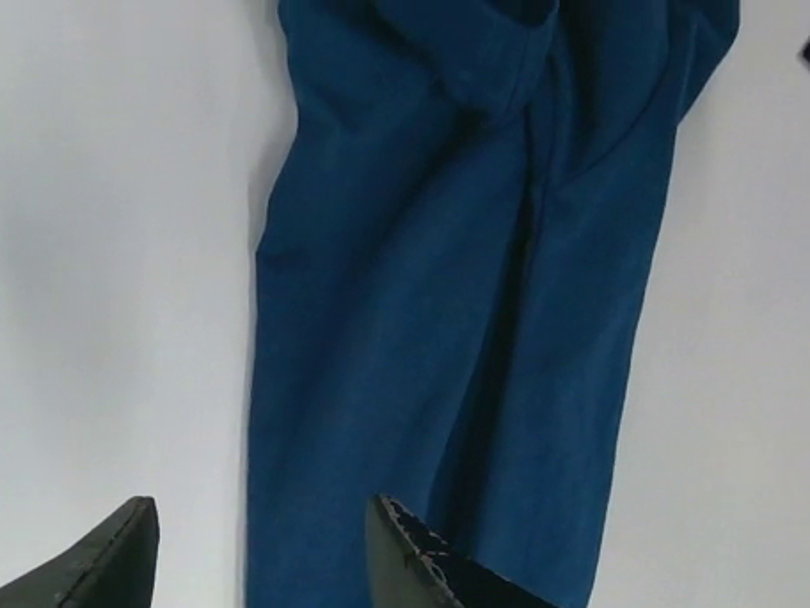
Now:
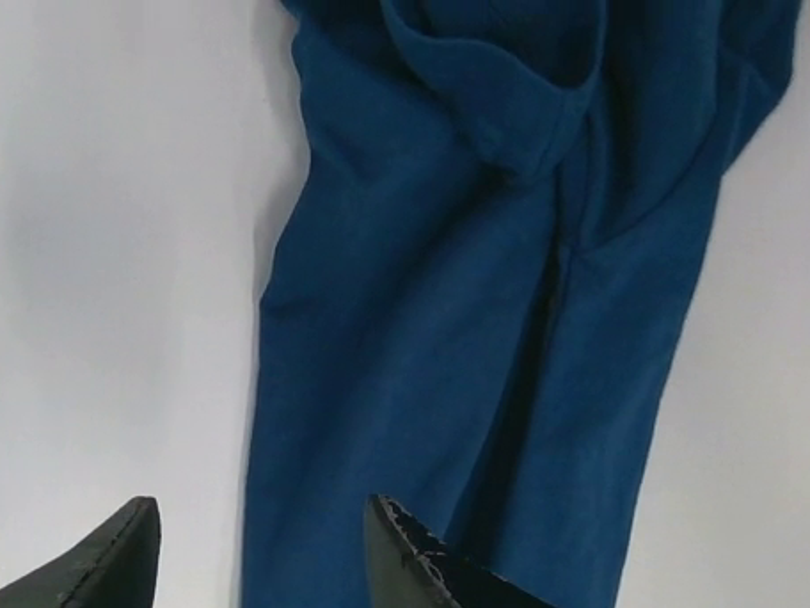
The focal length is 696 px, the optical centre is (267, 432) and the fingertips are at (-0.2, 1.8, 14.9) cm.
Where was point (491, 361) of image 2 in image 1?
[474, 298]
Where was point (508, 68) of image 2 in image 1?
[475, 12]
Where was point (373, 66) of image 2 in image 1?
[355, 23]
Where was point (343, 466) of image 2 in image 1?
[339, 405]
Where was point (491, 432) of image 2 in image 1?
[477, 368]
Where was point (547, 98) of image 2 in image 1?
[512, 37]
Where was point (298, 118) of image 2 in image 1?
[286, 76]
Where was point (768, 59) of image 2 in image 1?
[716, 8]
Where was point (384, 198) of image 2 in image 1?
[368, 146]
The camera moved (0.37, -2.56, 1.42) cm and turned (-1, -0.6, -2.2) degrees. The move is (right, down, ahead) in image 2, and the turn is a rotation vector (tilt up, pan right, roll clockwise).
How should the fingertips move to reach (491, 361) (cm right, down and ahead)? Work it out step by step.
Match in image 1: (474, 298)
Lens distortion: small
Without the rotation = (474, 298) rotated by (1, 0.6, 2.2) degrees = (488, 293)
Shift in y = 293 - 361 = -68 px
Pixels from centre = 293 - 432 = -139 px
Depth = (focal length * move down - pixels from centre * move ahead) / shift = (696 * (-2.56) - (-139) * 1.42) / (-68) = (-1781.76 - (-197.38)) / (-68) = -1584.38 / (-68) = 23.3 cm
Right of the camera = (x - centre x) * depth / focal length = (491 - 267) * 23.3 / 696 = 7.5 cm
Down from the camera = (y - centre y) * depth / focal length = (361 - 432) * 23.3 / 696 = -2.4 cm
Offset = (right, down, depth) - fingertips = (7.5, -2.4, 23.3) - (-0.2, 1.8, 14.9) = (7.7, -4.2, 8.4) cm
Between the fingers? no
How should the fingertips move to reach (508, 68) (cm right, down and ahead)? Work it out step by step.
Match in image 1: (475, 12)
Lens distortion: small
Without the rotation = (475, 12) rotated by (1, 0.6, 2.2) degrees = (502, 2)
Shift in y = 2 - 68 = -66 px
Pixels from centre = 2 - 432 = -430 px
Depth = (focal length * move down - pixels from centre * move ahead) / shift = (696 * (-2.56) - (-430) * 1.42) / (-66) = (-1781.76 - (-610.6)) / (-66) = -1171.16 / (-66) = 17.7 cm
Right of the camera ~ 6.2 cm
Down from the camera ~ -9.4 cm
Offset = (right, down, depth) - fingertips = (6.2, -9.4, 17.7) - (-0.2, 1.8, 14.9) = (6.4, -11.2, 2.8) cm
Between the fingers? no
